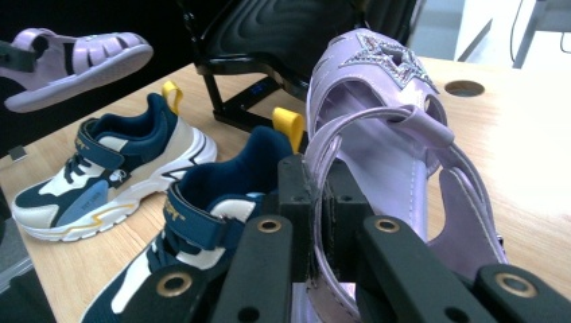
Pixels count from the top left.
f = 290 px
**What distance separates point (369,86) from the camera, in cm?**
Approx. 10.6cm

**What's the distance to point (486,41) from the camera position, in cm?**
Approx. 184.8cm

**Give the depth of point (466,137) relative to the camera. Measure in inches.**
Approx. 13.2in

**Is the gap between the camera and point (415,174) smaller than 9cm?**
No

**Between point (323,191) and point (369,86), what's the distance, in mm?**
Approx. 45mm

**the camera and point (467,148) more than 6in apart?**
Yes

